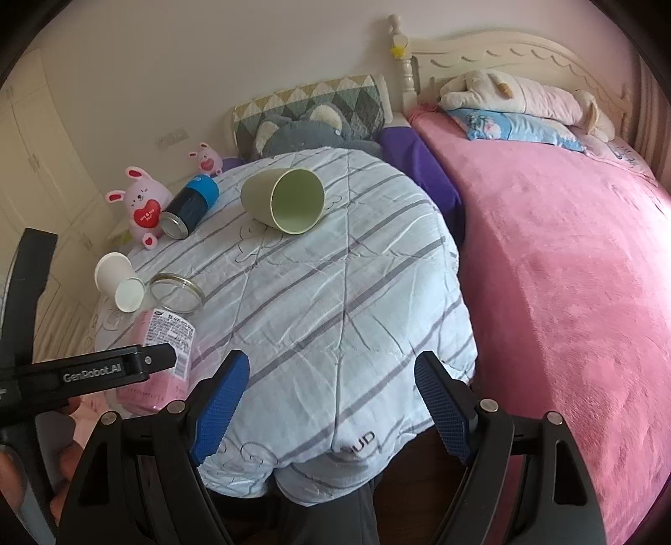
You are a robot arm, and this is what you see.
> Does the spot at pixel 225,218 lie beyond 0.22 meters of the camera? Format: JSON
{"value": true}
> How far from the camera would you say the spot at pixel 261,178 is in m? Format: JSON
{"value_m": 0.286}
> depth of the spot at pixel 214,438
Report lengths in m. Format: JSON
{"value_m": 0.075}
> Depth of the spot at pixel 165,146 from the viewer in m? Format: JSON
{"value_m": 1.183}
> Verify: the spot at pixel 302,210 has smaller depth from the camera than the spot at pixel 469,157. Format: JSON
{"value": true}
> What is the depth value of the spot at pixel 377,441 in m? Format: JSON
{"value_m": 0.188}
